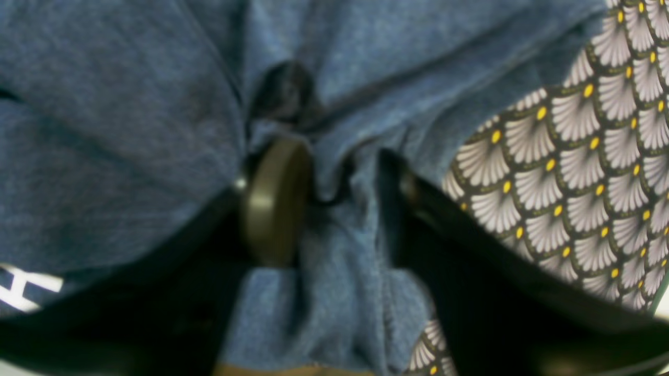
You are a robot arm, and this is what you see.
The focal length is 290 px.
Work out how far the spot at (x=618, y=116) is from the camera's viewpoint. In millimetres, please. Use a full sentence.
The camera is separated from the spot at (x=618, y=116) by 149 millimetres.
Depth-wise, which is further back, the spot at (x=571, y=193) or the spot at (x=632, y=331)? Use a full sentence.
Of the spot at (x=571, y=193) and the spot at (x=632, y=331), the one farther from the camera is the spot at (x=571, y=193).
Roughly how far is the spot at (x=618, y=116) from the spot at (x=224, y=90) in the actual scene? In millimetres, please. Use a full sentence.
The distance from the spot at (x=618, y=116) to the spot at (x=224, y=90) is 194 millimetres.
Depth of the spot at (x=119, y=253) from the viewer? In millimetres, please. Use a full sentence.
Measured from the camera, the spot at (x=119, y=253) is 108 millimetres away.
